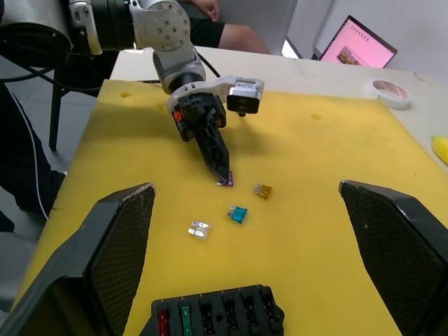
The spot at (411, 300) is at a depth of 67 mm.
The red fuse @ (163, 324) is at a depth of 179 mm.
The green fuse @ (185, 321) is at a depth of 184 mm.
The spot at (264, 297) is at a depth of 207 mm.
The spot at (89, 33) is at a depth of 294 mm.
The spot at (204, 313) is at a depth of 194 mm.
